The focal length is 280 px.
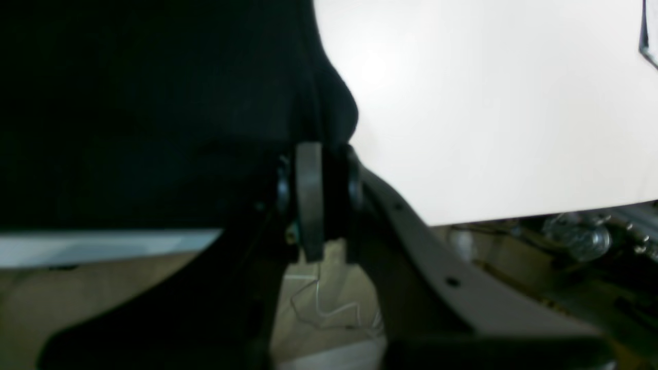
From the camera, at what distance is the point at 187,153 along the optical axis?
0.12 metres

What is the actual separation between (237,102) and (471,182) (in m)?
0.15

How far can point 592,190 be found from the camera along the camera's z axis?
0.843 ft

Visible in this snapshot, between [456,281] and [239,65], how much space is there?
111 mm

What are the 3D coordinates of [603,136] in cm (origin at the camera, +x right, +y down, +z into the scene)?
(22.9, -4.0, 23.2)

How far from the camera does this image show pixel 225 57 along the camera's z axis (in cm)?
11.5

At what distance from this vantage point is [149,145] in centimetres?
11.6

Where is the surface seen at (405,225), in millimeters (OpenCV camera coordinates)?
(19, 10, 72)

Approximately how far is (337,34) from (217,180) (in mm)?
80

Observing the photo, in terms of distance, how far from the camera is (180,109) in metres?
0.12

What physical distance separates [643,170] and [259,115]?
1.301 ft

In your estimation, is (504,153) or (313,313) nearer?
(504,153)

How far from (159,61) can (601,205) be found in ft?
1.25

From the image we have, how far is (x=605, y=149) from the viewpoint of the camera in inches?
9.44

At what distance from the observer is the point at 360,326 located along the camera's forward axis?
138.6 centimetres

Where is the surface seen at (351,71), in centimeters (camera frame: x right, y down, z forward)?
(1.0, -5.0, 12.3)

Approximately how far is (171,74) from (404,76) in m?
0.10

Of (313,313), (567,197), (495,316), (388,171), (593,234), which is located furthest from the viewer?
(313,313)

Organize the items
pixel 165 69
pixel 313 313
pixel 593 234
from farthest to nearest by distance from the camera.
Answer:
pixel 313 313 > pixel 593 234 > pixel 165 69

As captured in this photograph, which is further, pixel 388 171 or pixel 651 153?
pixel 651 153

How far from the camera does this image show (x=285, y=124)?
0.12 m

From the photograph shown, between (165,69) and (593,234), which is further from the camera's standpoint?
(593,234)

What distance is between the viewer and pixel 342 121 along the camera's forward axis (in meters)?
0.12
